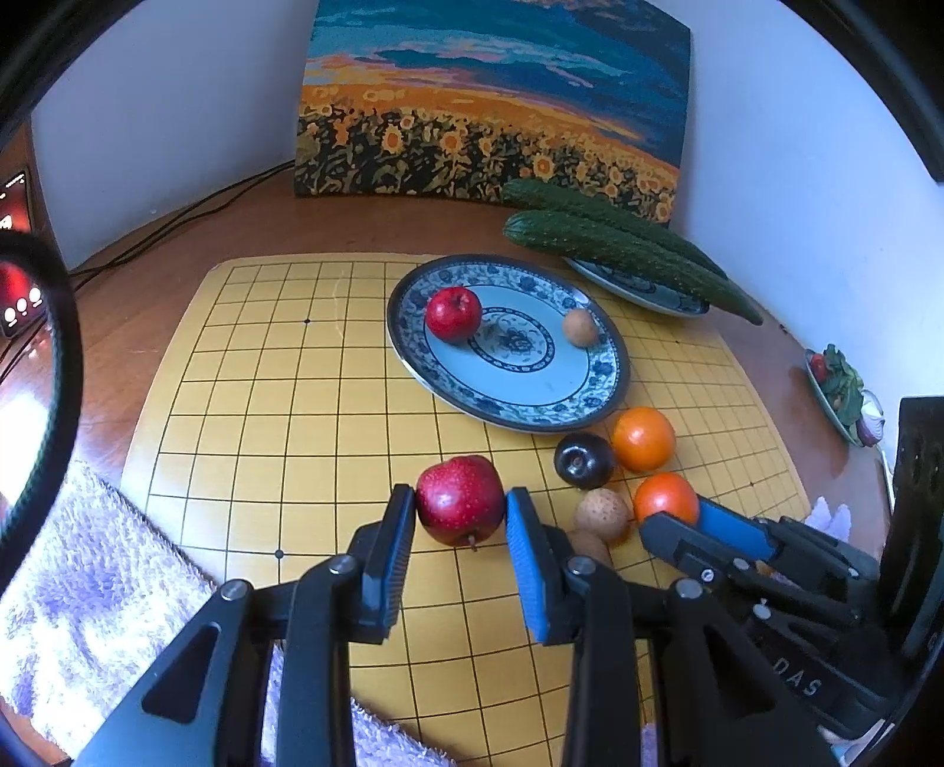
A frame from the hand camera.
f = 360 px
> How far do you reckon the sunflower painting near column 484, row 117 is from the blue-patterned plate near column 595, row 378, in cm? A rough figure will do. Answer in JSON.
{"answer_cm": 31}
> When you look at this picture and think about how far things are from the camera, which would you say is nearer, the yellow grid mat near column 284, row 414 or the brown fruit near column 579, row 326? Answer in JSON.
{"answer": "yellow grid mat"}
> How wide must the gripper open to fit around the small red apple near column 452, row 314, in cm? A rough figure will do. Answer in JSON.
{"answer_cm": 3}
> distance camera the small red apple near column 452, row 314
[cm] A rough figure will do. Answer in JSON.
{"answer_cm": 18}
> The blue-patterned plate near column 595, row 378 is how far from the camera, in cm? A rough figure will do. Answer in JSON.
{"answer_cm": 20}
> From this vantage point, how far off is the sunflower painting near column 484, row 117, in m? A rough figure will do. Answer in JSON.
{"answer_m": 0.30}
